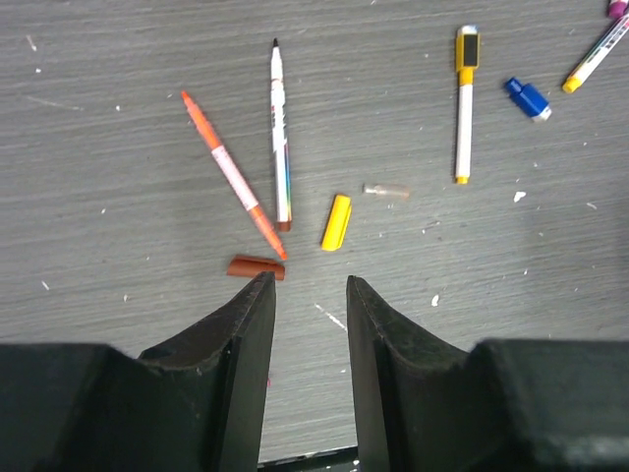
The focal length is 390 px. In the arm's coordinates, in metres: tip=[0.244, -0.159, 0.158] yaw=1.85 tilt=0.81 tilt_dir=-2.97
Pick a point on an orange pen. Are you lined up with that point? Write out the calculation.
Orange pen: at (223, 159)
Spot straight below the gripper: (288, 244)
Offset right in the image ≈ -0.047 m
Offset up in the image ≈ 0.060 m
Image right, in the arm's axes = (cos(yaw), sin(yaw)) = (cos(1.85), sin(1.85)) = (-0.276, 0.961)
Image up, in the arm's axes = (-sin(yaw), cos(yaw)) = (-0.961, -0.276)
Move = offset right × image right + offset up × image up = -0.047 × (-0.276, 0.961) + 0.060 × (-0.961, -0.276) = (-0.045, -0.062) m
New position = tip + move = (0.244, -0.159) + (-0.045, -0.062) = (0.199, -0.221) m
Distance to move = √((-0.045)² + (-0.062)²) = 0.077 m
Lined up (within 0.02 m)? 0.077 ≥ 0.02, so no
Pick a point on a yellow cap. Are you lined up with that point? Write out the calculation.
Yellow cap: at (341, 206)
Spot straight below the gripper: (288, 244)
Offset right in the image ≈ 0.037 m
Offset up in the image ≈ 0.028 m
Image right, in the arm's axes = (cos(yaw), sin(yaw)) = (cos(1.85), sin(1.85)) = (-0.276, 0.961)
Image up, in the arm's axes = (-sin(yaw), cos(yaw)) = (-0.961, -0.276)
Move = offset right × image right + offset up × image up = 0.037 × (-0.276, 0.961) + 0.028 × (-0.961, -0.276) = (-0.037, 0.028) m
New position = tip + move = (0.244, -0.159) + (-0.037, 0.028) = (0.207, -0.131) m
Distance to move = √((-0.037)² + 0.028²) = 0.046 m
Lined up (within 0.02 m)? 0.046 ≥ 0.02, so no
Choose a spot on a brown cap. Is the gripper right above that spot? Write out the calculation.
Brown cap: at (243, 265)
Spot straight below the gripper: (288, 244)
Offset right in the image ≈ -0.034 m
Offset up in the image ≈ -0.015 m
Image right, in the arm's axes = (cos(yaw), sin(yaw)) = (cos(1.85), sin(1.85)) = (-0.276, 0.961)
Image up, in the arm's axes = (-sin(yaw), cos(yaw)) = (-0.961, -0.276)
Move = offset right × image right + offset up × image up = -0.034 × (-0.276, 0.961) + (-0.015) × (-0.961, -0.276) = (0.024, -0.029) m
New position = tip + move = (0.244, -0.159) + (0.024, -0.029) = (0.268, -0.188) m
Distance to move = √(0.024² + (-0.029)²) = 0.038 m
Lined up (within 0.02 m)? 0.038 ≥ 0.02, so no
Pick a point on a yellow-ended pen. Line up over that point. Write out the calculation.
Yellow-ended pen: at (468, 38)
Spot straight below the gripper: (288, 244)
Offset right in the image ≈ 0.125 m
Offset up in the image ≈ 0.150 m
Image right, in the arm's axes = (cos(yaw), sin(yaw)) = (cos(1.85), sin(1.85)) = (-0.276, 0.961)
Image up, in the arm's axes = (-sin(yaw), cos(yaw)) = (-0.961, -0.276)
Move = offset right × image right + offset up × image up = 0.125 × (-0.276, 0.961) + 0.150 × (-0.961, -0.276) = (-0.179, 0.079) m
New position = tip + move = (0.244, -0.159) + (-0.179, 0.079) = (0.065, -0.080) m
Distance to move = √((-0.179)² + 0.079²) = 0.196 m
Lined up before the move (within 0.02 m)? 0.196 ≥ 0.02, so no
